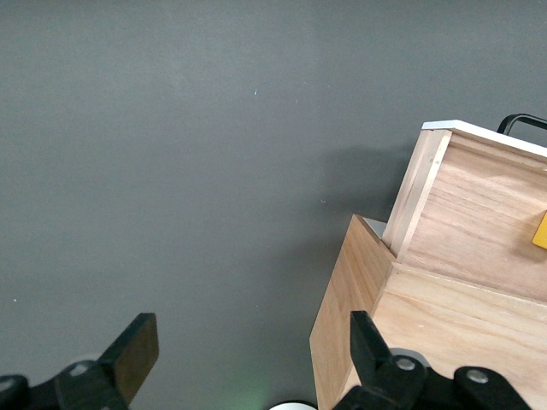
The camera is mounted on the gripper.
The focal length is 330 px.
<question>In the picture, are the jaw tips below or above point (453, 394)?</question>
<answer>above</answer>
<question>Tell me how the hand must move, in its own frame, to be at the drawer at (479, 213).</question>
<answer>28.0 centimetres right, 3.1 centimetres up and 27.8 centimetres forward</answer>
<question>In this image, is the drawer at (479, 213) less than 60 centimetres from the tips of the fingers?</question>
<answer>yep</answer>
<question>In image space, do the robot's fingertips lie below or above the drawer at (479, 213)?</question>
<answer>below</answer>
